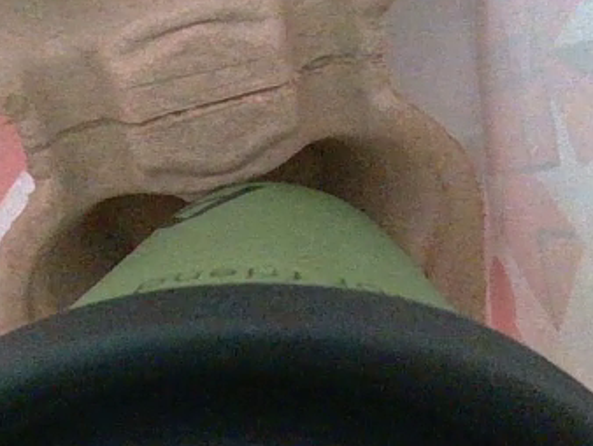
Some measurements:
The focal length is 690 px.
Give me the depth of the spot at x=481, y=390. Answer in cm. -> 5.5
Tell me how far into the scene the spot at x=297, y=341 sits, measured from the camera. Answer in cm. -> 5.3
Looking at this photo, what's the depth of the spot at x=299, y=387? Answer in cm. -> 5.6
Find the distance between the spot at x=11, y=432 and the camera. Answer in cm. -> 5.7
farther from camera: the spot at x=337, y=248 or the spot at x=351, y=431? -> spot at x=337, y=248
